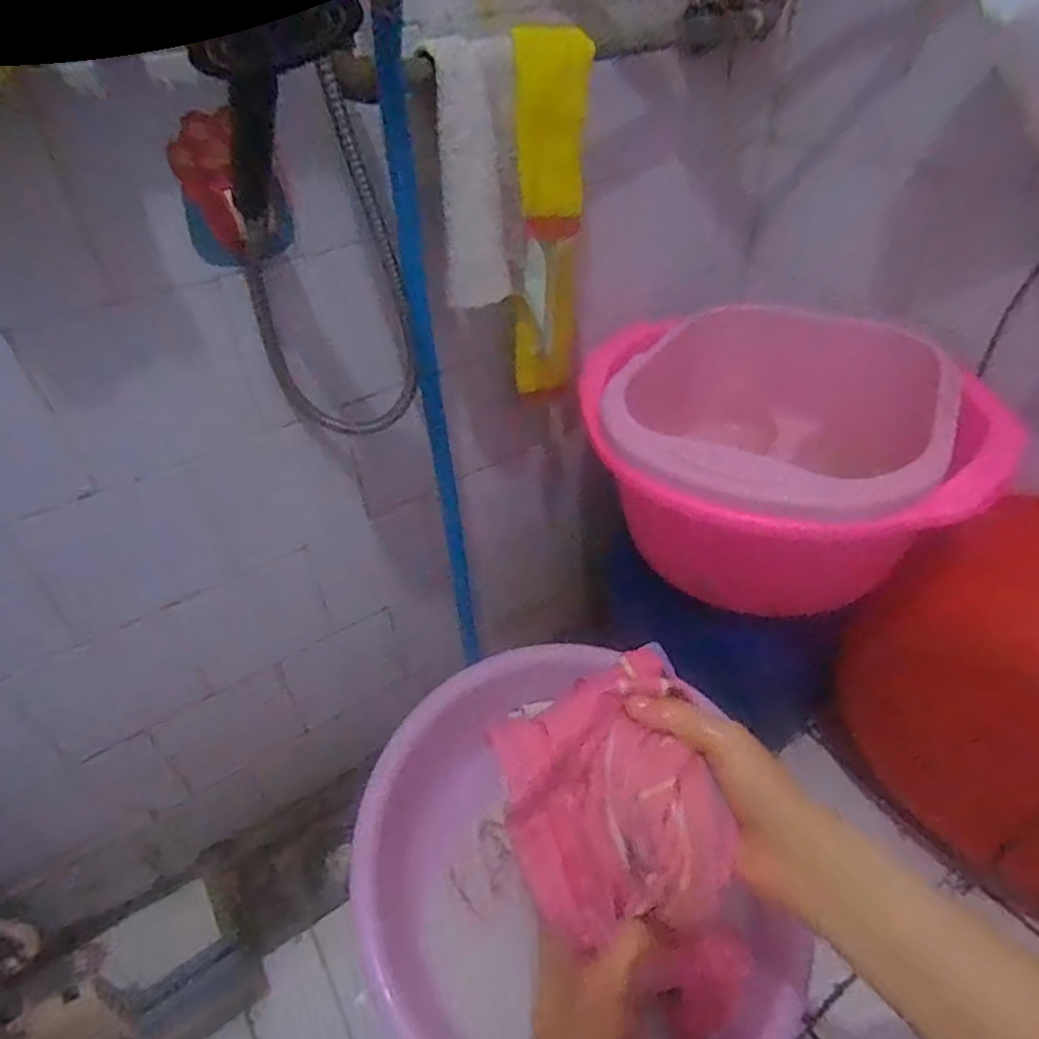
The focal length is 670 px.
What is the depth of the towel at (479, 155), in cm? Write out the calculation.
Endpoints: (465, 36), (489, 305)
Real size ≈ 22.4 cm
Size in pixels = √((489 − 465)² + (305 − 36)²) = 270 px
Distance = focal length × real size ÷ size in pixels = 670 × 22.4 ÷ 270 = 55.6 cm
